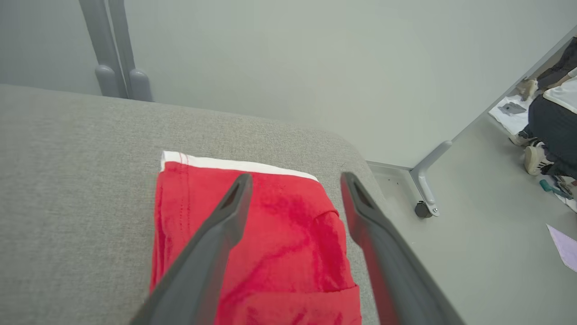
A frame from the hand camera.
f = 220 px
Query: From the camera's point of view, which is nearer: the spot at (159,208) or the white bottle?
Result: no white bottle in this image
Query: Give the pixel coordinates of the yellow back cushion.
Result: can't see any yellow back cushion
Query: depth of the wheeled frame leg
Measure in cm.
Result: about 85.5 centimeters
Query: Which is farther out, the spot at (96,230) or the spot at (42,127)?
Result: the spot at (42,127)
